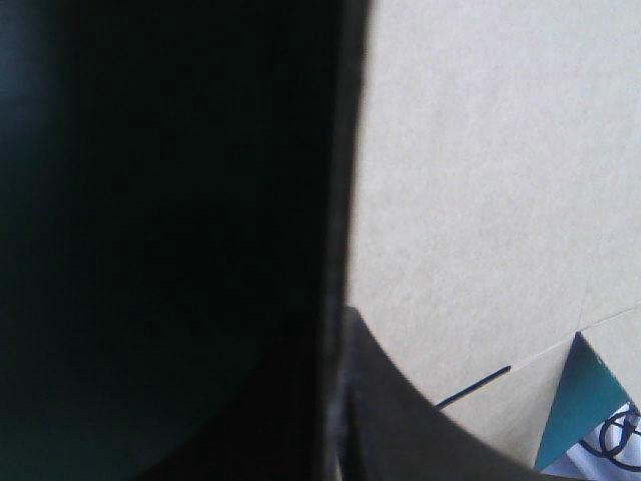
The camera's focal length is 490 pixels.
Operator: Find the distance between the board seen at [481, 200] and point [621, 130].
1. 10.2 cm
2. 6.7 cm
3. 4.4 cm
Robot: 1.
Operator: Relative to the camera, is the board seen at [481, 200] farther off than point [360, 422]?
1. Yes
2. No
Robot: 1.
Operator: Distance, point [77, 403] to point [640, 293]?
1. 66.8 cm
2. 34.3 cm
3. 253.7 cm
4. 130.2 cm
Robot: 2.
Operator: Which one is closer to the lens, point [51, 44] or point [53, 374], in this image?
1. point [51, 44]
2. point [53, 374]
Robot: 1.
